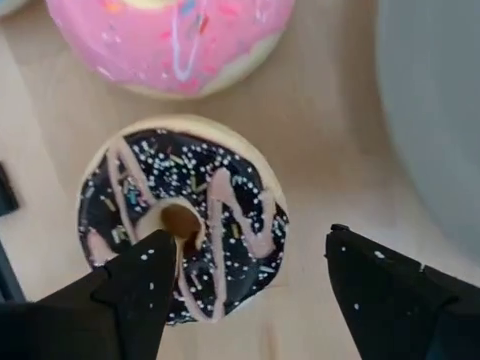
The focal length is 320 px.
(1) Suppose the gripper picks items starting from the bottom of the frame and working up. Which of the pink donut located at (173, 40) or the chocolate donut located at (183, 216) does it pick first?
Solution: the chocolate donut
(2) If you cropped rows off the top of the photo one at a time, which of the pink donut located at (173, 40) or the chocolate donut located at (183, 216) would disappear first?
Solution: the pink donut
